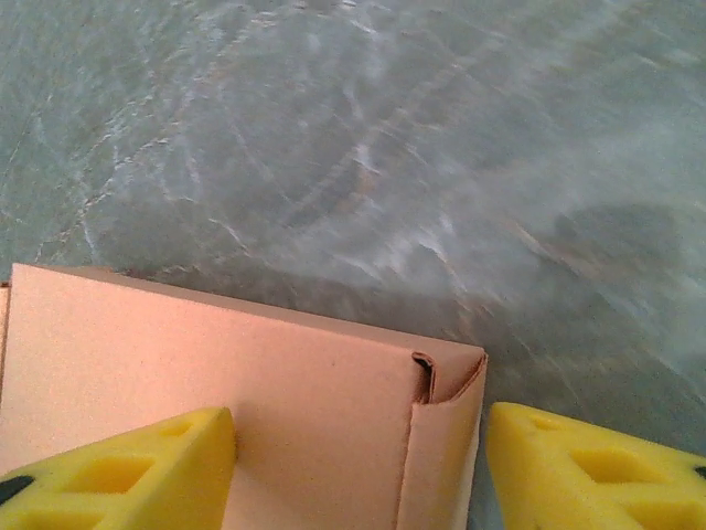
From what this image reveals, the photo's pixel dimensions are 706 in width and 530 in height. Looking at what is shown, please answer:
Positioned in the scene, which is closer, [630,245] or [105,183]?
[630,245]

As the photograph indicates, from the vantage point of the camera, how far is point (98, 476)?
0.07m

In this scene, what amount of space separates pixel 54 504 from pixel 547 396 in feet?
0.32

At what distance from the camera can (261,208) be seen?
0.14 m

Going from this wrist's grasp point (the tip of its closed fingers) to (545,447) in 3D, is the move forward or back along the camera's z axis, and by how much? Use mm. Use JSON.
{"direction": "back", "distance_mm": 23}

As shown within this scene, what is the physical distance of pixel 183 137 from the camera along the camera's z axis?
0.16 m

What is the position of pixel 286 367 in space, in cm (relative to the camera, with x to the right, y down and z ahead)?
(-1.5, 2.2, 8.8)

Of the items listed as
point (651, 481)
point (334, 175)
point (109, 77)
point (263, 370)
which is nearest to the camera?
point (651, 481)

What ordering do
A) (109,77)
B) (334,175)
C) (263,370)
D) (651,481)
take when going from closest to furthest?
1. (651,481)
2. (263,370)
3. (334,175)
4. (109,77)

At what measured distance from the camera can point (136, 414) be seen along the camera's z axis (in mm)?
109

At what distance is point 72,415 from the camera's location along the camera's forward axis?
0.12m

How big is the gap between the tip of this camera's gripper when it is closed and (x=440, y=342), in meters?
0.03

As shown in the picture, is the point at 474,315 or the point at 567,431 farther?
the point at 474,315

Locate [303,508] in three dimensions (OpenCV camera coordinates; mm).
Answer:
(-11, 49, 86)

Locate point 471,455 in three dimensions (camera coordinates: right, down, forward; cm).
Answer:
(2.6, 4.5, 10.0)

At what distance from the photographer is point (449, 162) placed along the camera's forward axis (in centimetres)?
11.2

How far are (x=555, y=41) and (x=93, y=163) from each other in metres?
0.18

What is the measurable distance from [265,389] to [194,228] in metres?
0.09

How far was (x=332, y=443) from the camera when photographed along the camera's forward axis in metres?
0.08

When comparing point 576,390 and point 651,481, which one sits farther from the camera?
point 576,390

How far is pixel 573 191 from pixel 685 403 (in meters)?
0.05

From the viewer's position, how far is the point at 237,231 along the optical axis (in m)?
0.15

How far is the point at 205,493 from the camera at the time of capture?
3.08 inches

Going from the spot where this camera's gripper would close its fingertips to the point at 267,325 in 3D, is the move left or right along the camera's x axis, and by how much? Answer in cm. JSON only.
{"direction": "left", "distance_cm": 1.9}

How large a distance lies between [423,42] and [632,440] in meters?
0.10

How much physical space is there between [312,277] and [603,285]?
7.8cm

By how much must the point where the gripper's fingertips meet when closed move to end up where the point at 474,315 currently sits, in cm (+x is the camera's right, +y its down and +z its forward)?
(3.0, -2.1, 1.6)
